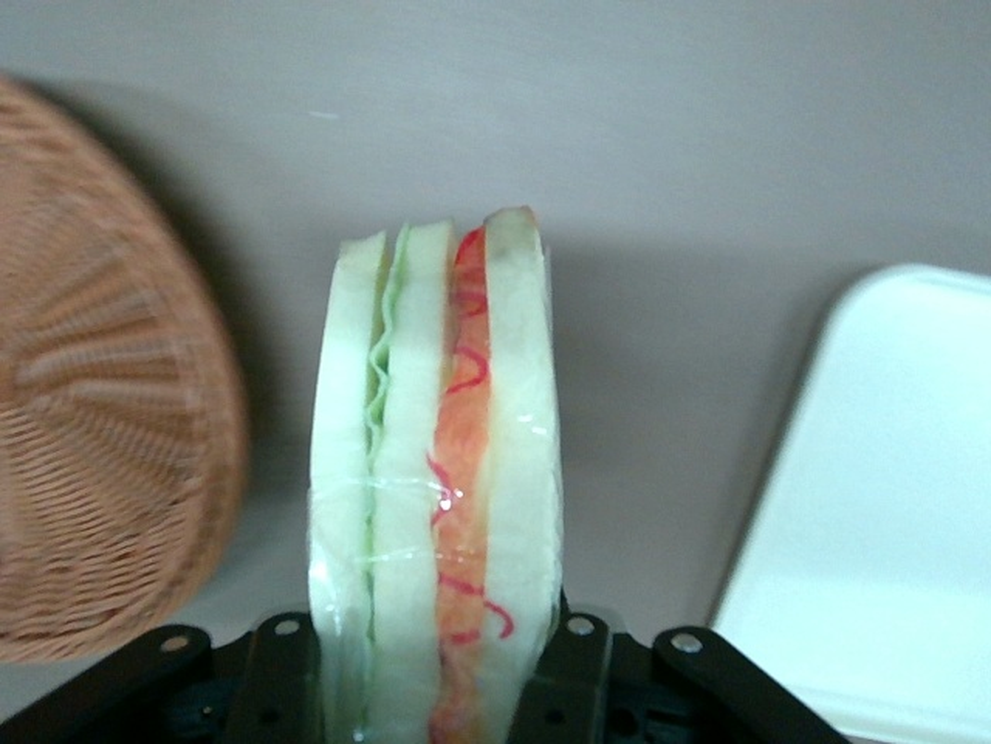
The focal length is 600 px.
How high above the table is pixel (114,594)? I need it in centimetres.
3.5cm

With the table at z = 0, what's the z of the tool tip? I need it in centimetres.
14.8cm

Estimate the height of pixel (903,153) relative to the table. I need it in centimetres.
0.0cm

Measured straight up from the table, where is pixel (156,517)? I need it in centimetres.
1.6cm

